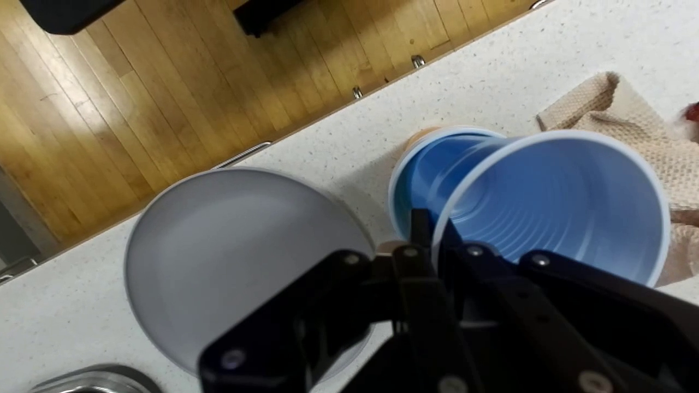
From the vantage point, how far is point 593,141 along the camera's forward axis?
0.161m

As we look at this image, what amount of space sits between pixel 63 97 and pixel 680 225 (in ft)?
4.475

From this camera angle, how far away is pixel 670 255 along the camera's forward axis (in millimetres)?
331

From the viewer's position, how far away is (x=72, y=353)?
1.445 ft

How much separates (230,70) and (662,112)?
988 mm

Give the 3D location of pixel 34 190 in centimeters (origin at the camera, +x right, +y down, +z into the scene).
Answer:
(-94.7, -1.7, 119.3)

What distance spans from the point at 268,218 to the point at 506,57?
0.258 m

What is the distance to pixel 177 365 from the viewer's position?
0.424 metres

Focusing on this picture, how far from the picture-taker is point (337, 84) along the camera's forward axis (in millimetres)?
1091

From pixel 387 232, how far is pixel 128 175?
104.7 cm

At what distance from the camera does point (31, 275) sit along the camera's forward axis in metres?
0.411

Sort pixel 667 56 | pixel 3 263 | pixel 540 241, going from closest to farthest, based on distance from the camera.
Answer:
pixel 540 241, pixel 667 56, pixel 3 263

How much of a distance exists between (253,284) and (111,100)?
38.32 inches

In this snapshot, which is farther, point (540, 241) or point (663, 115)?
point (663, 115)

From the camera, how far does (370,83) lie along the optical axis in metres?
1.090

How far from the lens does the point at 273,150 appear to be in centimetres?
37.3

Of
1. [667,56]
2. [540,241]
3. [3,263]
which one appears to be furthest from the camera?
[3,263]

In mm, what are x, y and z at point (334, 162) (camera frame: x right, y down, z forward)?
(-17, -32, 375)

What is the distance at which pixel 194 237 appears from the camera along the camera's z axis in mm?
392

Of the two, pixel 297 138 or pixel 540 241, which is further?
pixel 297 138

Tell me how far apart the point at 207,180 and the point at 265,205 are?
2.26 inches

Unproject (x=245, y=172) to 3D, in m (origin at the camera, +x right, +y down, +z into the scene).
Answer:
(-0.099, -0.023, 0.371)

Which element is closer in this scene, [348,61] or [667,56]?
[667,56]
